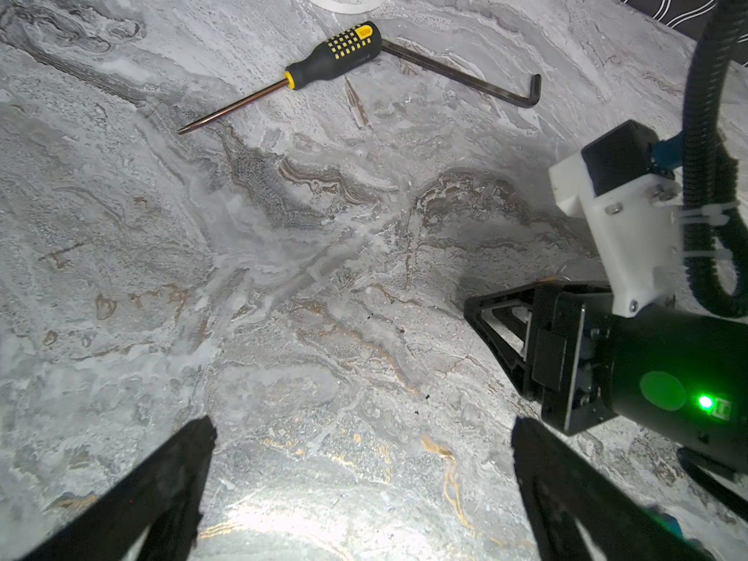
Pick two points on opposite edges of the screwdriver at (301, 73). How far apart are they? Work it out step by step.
Actual size ~ 17.8 cm
Edge pixels: (193, 130), (380, 33)
Size in pixels = sqrt((380 - 193)**2 + (130 - 33)**2) = 211 px
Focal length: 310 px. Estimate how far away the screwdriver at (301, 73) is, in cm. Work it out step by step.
Depth = focal length * actual size / size in pixels = 310 * 17.8 / 211 = 26.2 cm
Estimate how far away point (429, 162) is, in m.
0.293
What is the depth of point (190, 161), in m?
0.247
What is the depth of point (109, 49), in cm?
25.3
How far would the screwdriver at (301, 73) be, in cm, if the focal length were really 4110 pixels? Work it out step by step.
Depth = focal length * actual size / size in pixels = 4110 * 17.8 / 211 = 346.7 cm
